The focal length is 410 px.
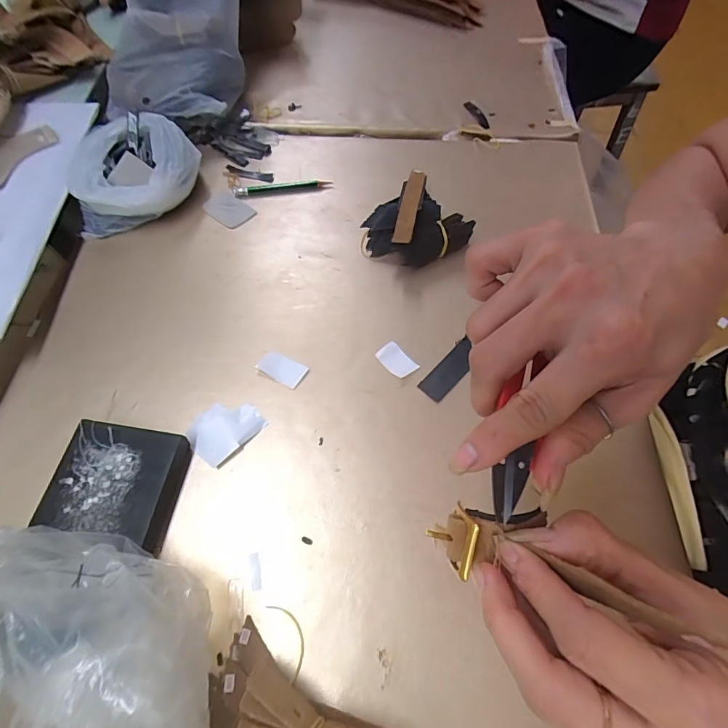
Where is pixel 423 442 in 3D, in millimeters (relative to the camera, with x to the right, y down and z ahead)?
(47, 61, 323)

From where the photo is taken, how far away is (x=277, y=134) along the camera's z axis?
0.484 meters

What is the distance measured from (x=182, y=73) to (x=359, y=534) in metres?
0.489

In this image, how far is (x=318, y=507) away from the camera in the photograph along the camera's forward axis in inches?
11.84

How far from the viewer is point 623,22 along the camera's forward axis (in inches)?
28.64

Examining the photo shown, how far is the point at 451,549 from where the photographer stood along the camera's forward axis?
17.3cm

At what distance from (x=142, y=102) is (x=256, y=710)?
0.543 meters

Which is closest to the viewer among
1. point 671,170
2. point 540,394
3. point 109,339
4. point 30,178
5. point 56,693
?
point 540,394

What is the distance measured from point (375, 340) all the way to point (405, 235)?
0.321 feet

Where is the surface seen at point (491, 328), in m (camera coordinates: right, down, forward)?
(0.056, -0.016, 0.181)

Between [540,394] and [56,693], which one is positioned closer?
[540,394]

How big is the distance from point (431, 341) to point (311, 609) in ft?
0.730

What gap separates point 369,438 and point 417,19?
661 mm

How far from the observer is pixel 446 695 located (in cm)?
25.1

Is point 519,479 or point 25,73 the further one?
point 25,73

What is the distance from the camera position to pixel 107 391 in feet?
1.114

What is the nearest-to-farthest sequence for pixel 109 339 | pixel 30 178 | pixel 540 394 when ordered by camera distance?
pixel 540 394 < pixel 109 339 < pixel 30 178

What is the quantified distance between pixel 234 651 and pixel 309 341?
227 mm

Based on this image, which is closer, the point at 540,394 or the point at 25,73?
the point at 540,394

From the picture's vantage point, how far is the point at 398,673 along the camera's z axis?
10.09 inches

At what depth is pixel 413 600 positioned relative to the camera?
0.274m

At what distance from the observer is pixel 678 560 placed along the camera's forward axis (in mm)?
302

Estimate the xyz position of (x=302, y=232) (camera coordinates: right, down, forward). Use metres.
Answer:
(-0.063, -0.134, 0.421)
